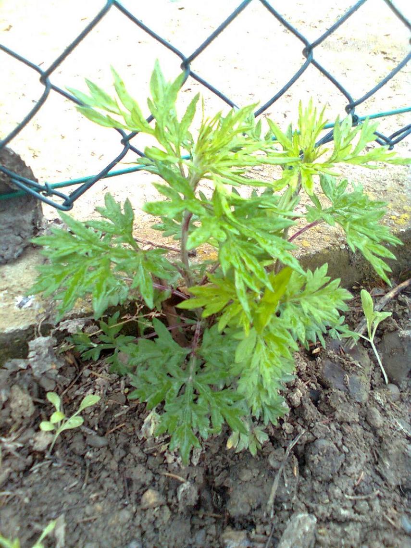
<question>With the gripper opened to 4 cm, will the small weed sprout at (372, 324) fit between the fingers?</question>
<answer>yes</answer>
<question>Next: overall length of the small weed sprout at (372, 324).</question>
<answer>approx. 5.5 cm</answer>
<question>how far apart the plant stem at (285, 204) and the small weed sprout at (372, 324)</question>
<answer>approx. 12.0 cm</answer>
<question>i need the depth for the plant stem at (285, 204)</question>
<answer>approx. 32.2 cm</answer>
